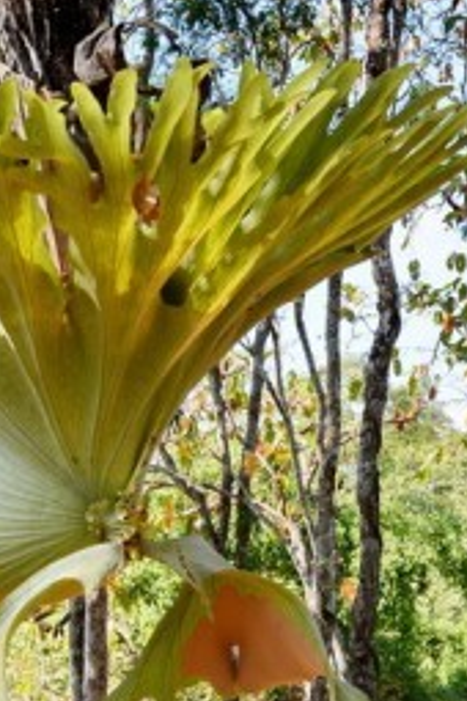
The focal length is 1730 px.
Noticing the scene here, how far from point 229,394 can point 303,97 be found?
8.30m

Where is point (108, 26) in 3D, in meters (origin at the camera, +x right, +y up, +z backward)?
(-0.12, 0.32, -1.72)

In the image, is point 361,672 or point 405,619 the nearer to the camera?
point 361,672

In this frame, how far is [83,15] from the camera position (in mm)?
1776

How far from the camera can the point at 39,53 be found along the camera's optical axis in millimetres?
1738

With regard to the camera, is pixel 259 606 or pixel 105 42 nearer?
pixel 259 606

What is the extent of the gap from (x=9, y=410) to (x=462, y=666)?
11.3 m

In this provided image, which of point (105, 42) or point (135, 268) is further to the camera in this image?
point (105, 42)

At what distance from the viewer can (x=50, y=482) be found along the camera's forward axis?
52.6 inches

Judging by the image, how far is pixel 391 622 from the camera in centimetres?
1175

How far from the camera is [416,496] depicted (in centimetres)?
1391

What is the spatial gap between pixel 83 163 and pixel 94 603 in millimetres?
5094

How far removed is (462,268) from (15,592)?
6.28m

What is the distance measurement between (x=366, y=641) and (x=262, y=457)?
1.94 m

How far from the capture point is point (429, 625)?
12.3 m

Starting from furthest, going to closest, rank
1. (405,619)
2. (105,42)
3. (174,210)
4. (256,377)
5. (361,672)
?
(405,619) → (256,377) → (361,672) → (105,42) → (174,210)

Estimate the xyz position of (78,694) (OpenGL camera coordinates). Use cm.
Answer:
(-64, -143, -709)

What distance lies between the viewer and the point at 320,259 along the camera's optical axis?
143 cm

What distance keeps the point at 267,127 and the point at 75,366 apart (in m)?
0.23

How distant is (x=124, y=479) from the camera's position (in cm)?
135

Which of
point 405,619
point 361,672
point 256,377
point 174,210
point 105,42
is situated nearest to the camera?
point 174,210

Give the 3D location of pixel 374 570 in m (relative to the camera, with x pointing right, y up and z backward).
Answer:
(0.49, -0.76, -6.02)

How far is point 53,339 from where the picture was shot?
133cm
